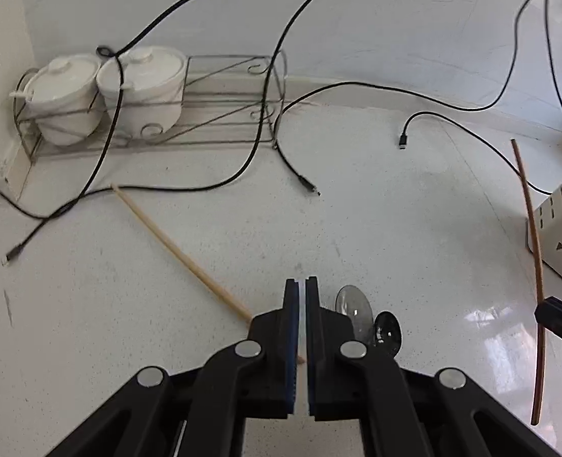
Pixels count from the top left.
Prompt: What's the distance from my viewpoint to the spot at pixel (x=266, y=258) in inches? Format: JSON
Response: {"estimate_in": 10.9}

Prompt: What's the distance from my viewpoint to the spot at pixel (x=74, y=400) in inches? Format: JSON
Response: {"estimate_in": 7.0}

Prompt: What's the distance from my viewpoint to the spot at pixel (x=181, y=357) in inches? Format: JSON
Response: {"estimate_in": 8.6}

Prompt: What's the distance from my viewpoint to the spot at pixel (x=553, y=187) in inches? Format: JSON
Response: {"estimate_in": 17.3}

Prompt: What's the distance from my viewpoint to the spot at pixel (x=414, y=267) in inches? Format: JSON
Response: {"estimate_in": 11.6}

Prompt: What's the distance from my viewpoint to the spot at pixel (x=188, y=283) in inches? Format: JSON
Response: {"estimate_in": 9.9}

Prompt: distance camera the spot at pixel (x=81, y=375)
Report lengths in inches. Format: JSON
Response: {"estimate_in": 7.5}

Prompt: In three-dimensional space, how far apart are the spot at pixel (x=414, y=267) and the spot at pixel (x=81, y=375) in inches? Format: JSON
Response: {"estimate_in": 12.7}

